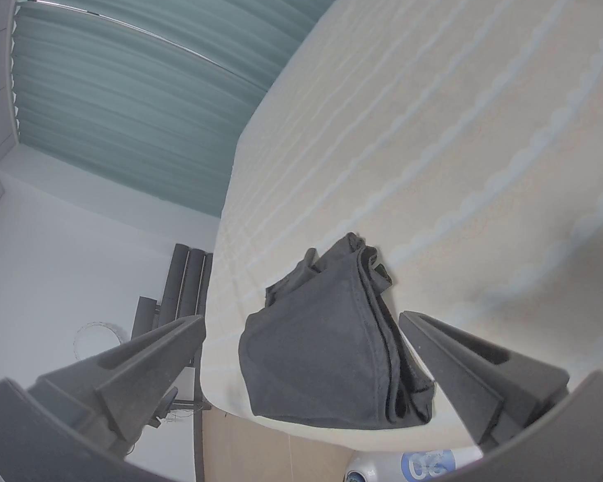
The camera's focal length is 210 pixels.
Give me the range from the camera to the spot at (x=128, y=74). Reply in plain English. Along the camera's viewing axis, the spot at (x=128, y=74) is 1.007 m out.
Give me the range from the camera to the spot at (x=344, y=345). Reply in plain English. Along the camera's viewing axis, the spot at (x=344, y=345) is 0.220 m out.
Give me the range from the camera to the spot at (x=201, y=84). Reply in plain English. Along the camera's viewing axis, the spot at (x=201, y=84) is 1.228 m out.
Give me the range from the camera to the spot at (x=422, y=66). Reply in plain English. Along the camera's viewing axis, the spot at (x=422, y=66) is 0.215 m out.
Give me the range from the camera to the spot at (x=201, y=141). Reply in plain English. Along the camera's viewing axis, the spot at (x=201, y=141) is 1.654 m out.
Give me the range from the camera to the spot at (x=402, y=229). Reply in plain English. Along the camera's viewing axis, the spot at (x=402, y=229) is 0.212 m out.
